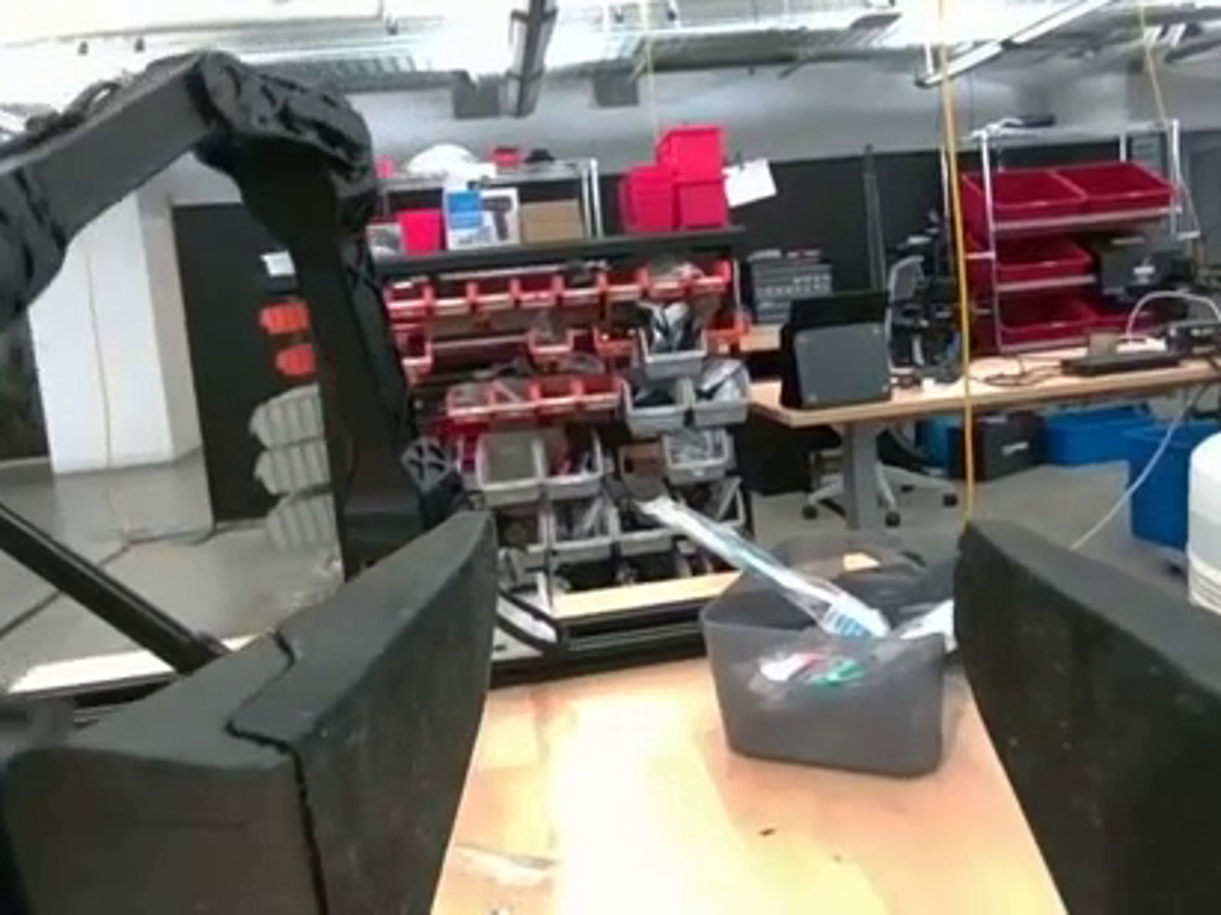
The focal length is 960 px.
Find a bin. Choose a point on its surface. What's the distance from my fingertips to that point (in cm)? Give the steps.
Where the fingertips would meet: at (718, 548), depth ≈ 10.9 cm
Bin: at (1160, 482), depth ≈ 320.8 cm
Forward = object depth - fingertip depth = 320.8 - 10.9 = 309.9 cm
Right of the fingertips ≈ 178.6 cm
Down from the fingertips ≈ 31.0 cm
Distance = √(forward² + right² + down²) = √(309.9² + 178.6² + 31.0²) = 359.0 cm
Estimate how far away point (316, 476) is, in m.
2.67
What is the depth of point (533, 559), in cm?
227.7
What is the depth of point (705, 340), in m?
2.29
